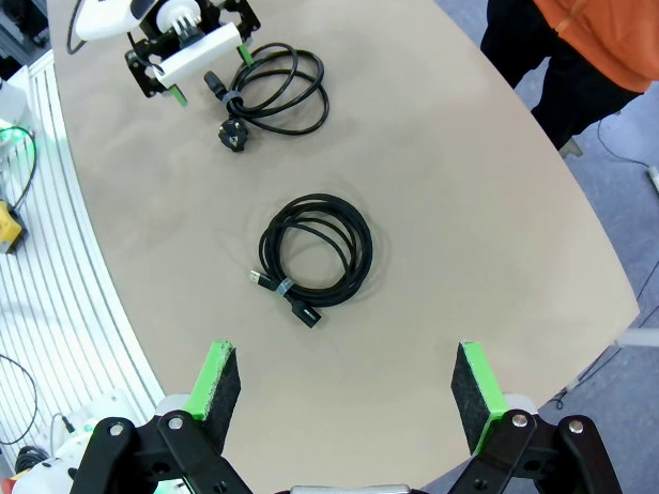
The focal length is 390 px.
[request] For this photo, is the spot at pixel column 526, row 97 or the spot at pixel column 12, row 93 closer to the camera?
[reply] spot at pixel column 12, row 93
[request] The spot at pixel column 153, row 307 vs the spot at pixel column 66, row 266: is the first one nearer the camera? True or false?
[reply] True
[request] Measured from the camera, is the spot at pixel column 641, row 136 farther than the spot at pixel column 266, row 201? True or false?
[reply] True
[request] How far from the spot at pixel column 266, row 201 is the spot at pixel column 641, row 136, in inches? Just the number.
[reply] 74
[request] Say the depth of the spot at pixel column 164, row 47. In inches, please. Just the number.
[reply] 12
